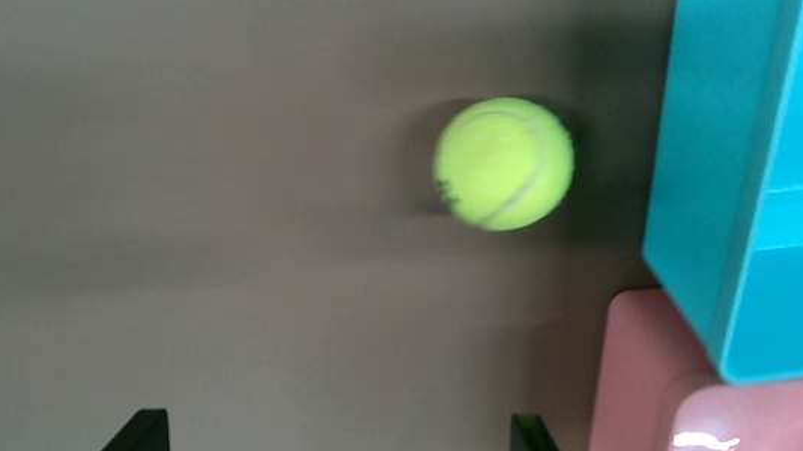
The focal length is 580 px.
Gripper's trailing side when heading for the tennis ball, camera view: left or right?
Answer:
left
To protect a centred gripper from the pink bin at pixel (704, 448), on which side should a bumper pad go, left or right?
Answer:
right
